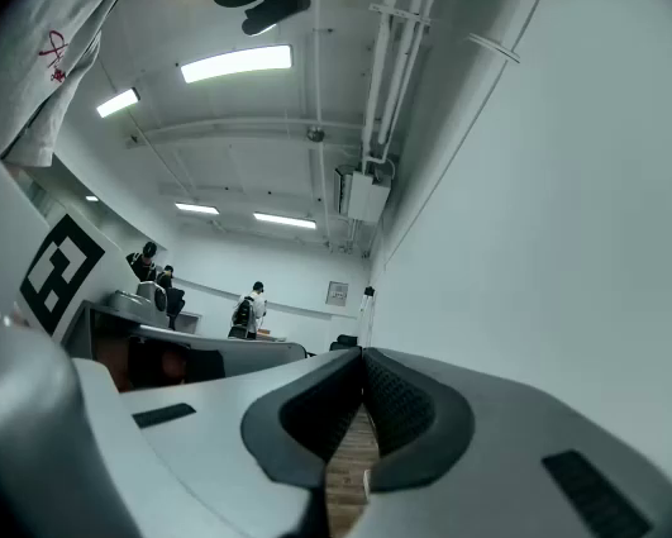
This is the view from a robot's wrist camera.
Query: between the point at (472, 275) and the point at (353, 291) which is further from camera
Result: the point at (353, 291)
Query: Estimate the camera's range to the point at (279, 106).
Result: approx. 2.16 metres
Query: What depth would a depth sensor at the camera report for the point at (451, 228)?
Result: approx. 1.02 metres
Query: Can you tell how far the point at (433, 298) is from the camera?
Result: approx. 1.17 metres
Query: How far does the camera sit from the point at (343, 318)?
Result: approx. 4.75 metres
Query: Report the depth value at the point at (347, 317).
Result: approx. 4.75 metres
